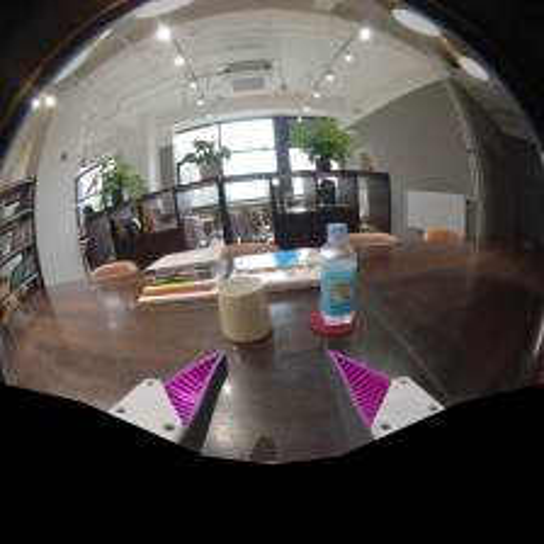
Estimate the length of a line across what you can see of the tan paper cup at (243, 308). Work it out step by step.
Physical span: about 8.0 cm
Edges: (219, 313), (267, 305)
Apparent span = sqrt((267 - 219)^2 + (313 - 305)^2) = 49 px
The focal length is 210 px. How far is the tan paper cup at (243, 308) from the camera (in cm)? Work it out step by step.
Depth = focal length * physical span / apparent span = 210 * 8.0 / 49 = 34.3 cm
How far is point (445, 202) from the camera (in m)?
2.259
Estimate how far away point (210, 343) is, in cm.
34.6
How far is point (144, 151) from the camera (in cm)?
435.7
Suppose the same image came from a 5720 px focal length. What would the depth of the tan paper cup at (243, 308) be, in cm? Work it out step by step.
Depth = focal length * physical span / apparent span = 5720 * 8.0 / 49 = 933.9 cm
